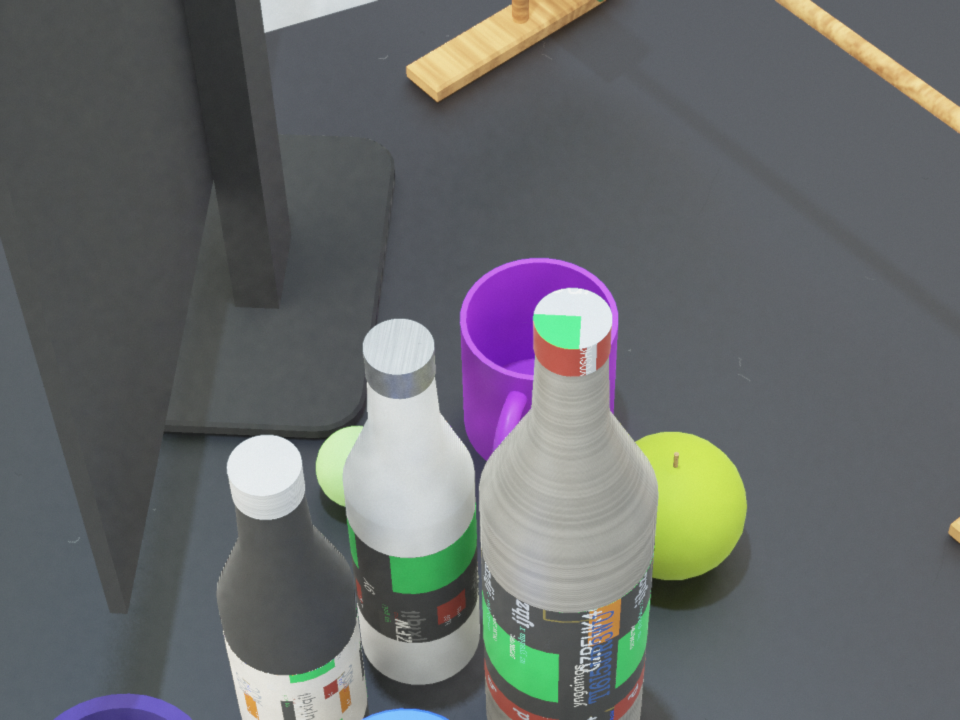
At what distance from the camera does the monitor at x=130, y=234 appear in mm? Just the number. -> 938
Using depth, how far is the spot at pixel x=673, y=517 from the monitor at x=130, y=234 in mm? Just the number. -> 301
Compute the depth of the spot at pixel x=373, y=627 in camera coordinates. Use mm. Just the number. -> 1036
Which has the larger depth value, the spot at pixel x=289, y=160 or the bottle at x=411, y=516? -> spot at pixel x=289, y=160
